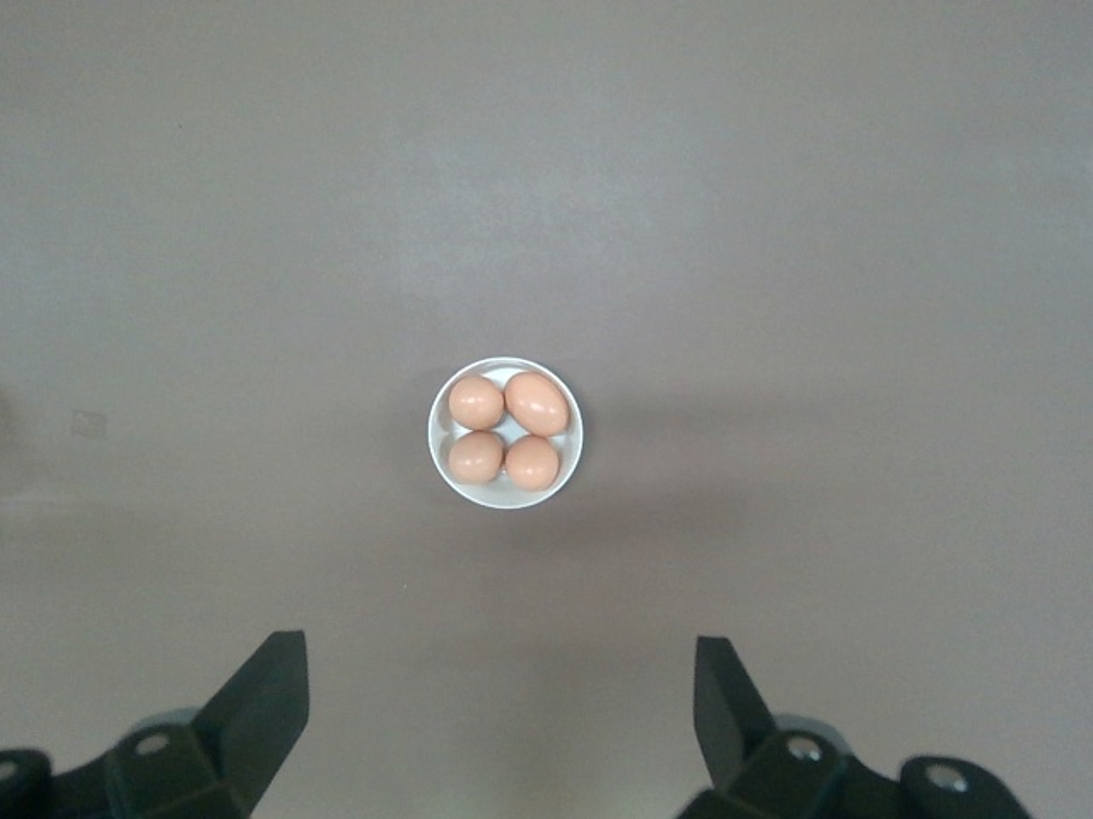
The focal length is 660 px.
If only a small patch of counter is free, is the egg at column 537, row 401 the better one to put there rather than the bowl at column 499, row 493?
a: yes
b: no
a: yes
If a slot were just wide enough for the egg at column 537, row 401 to pass through, could the bowl at column 499, row 493 pass through it too?
a: no
b: yes
a: no
